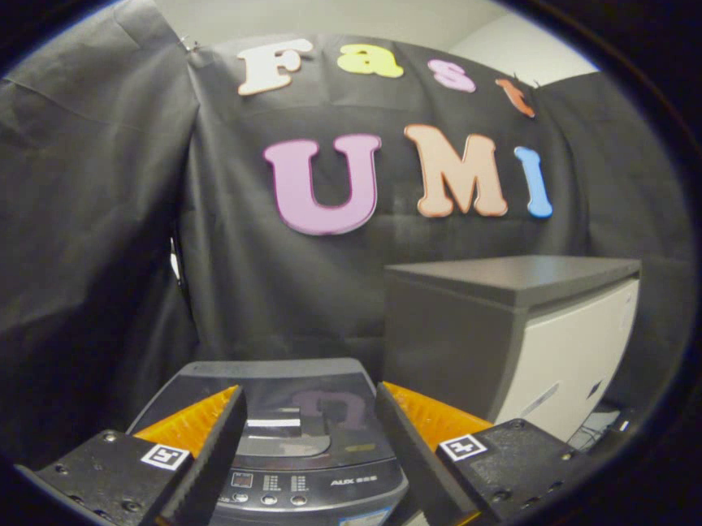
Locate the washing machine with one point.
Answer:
(305, 497)

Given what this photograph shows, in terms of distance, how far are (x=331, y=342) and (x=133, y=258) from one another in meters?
0.451

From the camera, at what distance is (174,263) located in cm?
45.4

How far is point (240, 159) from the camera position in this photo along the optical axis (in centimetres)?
52.5

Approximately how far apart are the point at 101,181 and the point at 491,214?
0.802 m

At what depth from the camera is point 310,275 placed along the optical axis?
558mm

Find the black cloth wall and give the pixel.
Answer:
(70, 245)

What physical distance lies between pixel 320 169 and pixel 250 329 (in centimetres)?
43.3

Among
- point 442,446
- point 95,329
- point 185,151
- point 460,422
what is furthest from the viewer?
point 185,151

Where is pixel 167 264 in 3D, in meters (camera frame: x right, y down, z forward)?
(-0.358, -0.003, 0.436)

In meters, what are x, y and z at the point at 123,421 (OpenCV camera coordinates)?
(-0.355, 0.293, 0.228)

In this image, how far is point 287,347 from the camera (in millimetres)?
556

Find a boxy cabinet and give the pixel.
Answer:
(516, 334)

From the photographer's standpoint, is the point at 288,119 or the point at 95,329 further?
the point at 288,119

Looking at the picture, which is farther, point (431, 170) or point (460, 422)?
point (431, 170)

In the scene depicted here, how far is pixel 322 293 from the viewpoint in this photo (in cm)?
56.4

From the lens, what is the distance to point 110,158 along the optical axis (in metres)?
0.259

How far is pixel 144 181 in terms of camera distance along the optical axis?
34.2 cm

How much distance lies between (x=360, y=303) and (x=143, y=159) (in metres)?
0.560

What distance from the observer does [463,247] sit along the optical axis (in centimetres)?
59.7
